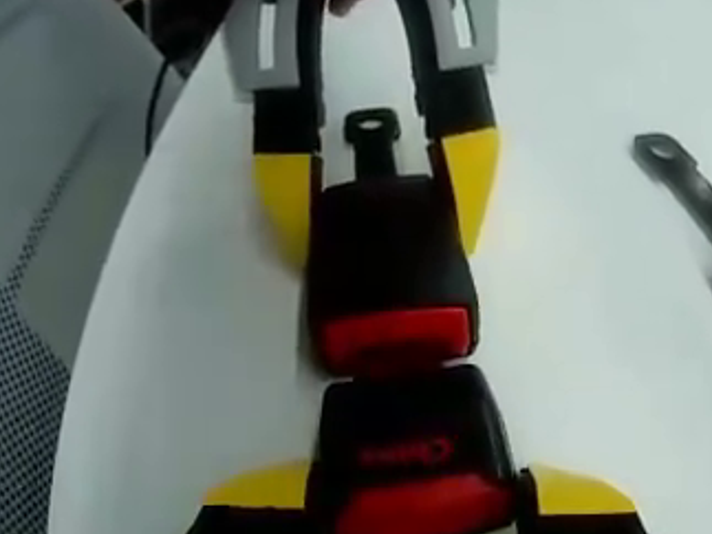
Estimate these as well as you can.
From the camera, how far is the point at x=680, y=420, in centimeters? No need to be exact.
about 12 cm

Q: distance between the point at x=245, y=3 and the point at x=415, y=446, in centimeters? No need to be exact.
about 15 cm

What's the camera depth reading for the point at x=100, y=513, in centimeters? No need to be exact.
about 13 cm

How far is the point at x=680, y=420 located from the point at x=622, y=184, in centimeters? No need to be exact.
about 12 cm

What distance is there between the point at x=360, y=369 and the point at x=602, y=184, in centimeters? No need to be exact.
about 14 cm

